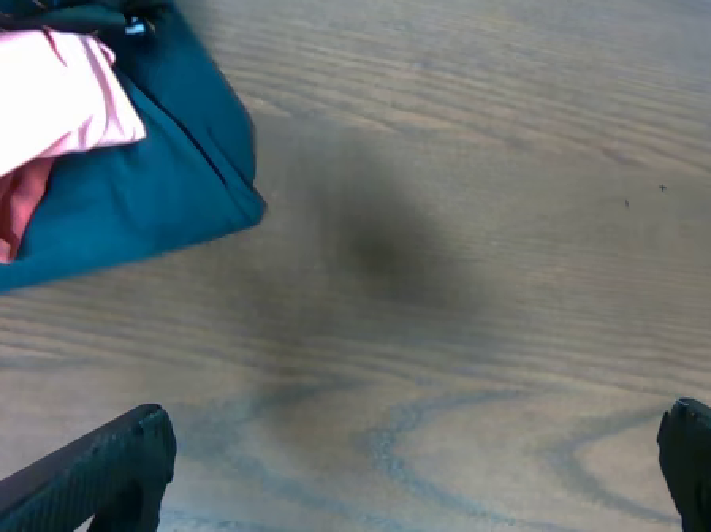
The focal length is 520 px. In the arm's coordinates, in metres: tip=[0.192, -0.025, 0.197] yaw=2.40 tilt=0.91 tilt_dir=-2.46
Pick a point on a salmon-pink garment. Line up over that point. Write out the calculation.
Salmon-pink garment: at (19, 98)
Going straight down, the gripper lands at: (340, 469)
Error right in the image: about -0.155 m
Error up in the image: about 0.139 m
Image right, in the arm's axes = (cos(yaw), sin(yaw)) = (cos(2.40), sin(2.40)) = (-0.737, 0.675)
Image up, in the arm's axes = (-sin(yaw), cos(yaw)) = (-0.675, -0.737)
Move = error right * image right + error up * image up = -0.155 * (-0.737, 0.675) + 0.139 * (-0.675, -0.737) = (0.020, -0.207) m
New position = tip + move = (0.192, -0.025) + (0.020, -0.207) = (0.212, -0.232) m
Distance to move = sqrt(0.020^2 + (-0.207)^2) = 0.208 m
Already lined up (within 0.02 m)? 0.208 >= 0.02, so no
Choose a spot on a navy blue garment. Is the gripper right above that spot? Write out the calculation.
Navy blue garment: at (152, 197)
Going straight down, the gripper lands at: (340, 469)
Error right in the image: about -0.113 m
Error up in the image: about 0.131 m
Image right, in the arm's axes = (cos(yaw), sin(yaw)) = (cos(2.40), sin(2.40)) = (-0.737, 0.675)
Image up, in the arm's axes = (-sin(yaw), cos(yaw)) = (-0.675, -0.737)
Move = error right * image right + error up * image up = -0.113 * (-0.737, 0.675) + 0.131 * (-0.675, -0.737) = (-0.005, -0.173) m
New position = tip + move = (0.192, -0.025) + (-0.005, -0.173) = (0.187, -0.198) m
Distance to move = sqrt((-0.005)^2 + (-0.173)^2) = 0.173 m
Lined up (within 0.02 m)? 0.173 >= 0.02, so no
